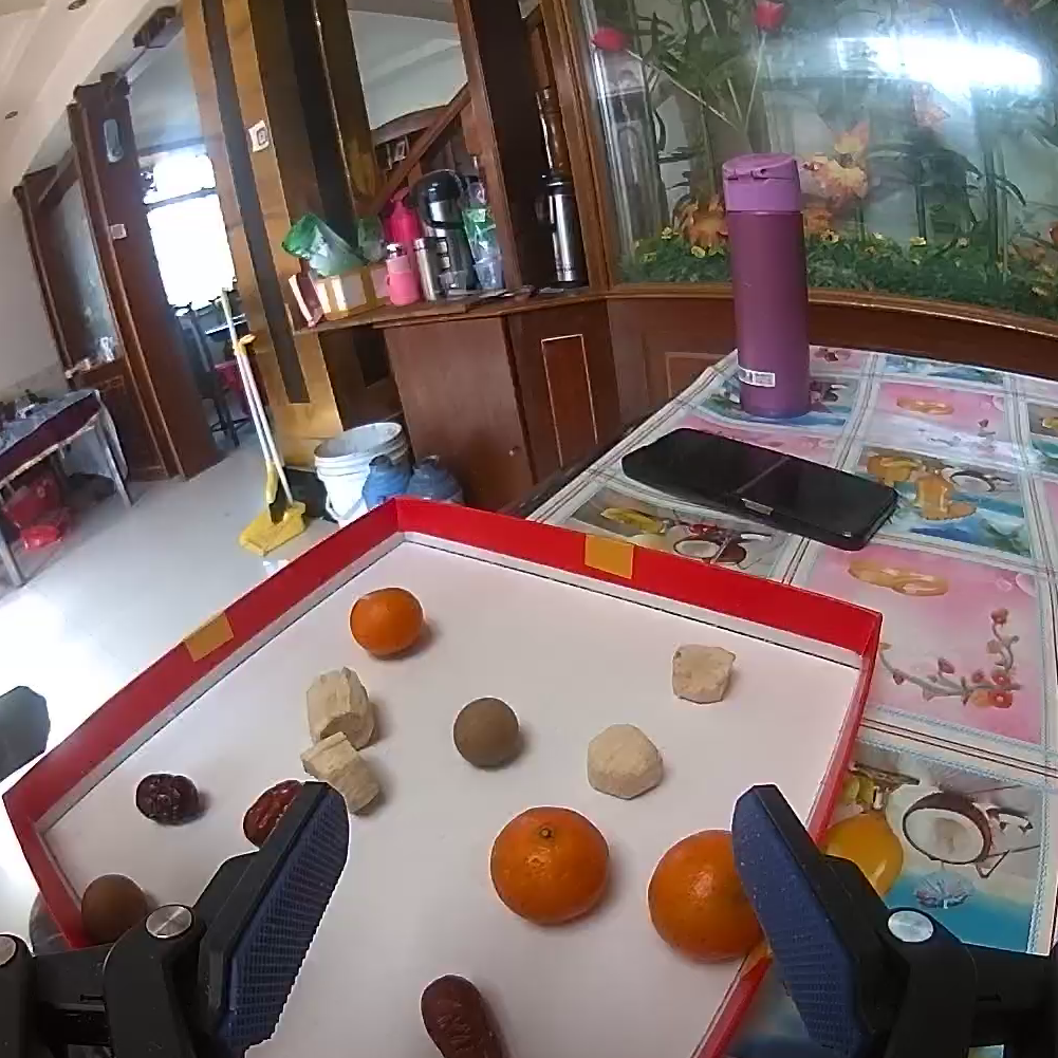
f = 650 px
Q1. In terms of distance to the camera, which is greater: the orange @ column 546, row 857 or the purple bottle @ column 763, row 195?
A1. the purple bottle

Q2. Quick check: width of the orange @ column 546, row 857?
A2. 3.1 cm

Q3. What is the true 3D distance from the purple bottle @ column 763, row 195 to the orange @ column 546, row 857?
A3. 47.2 cm

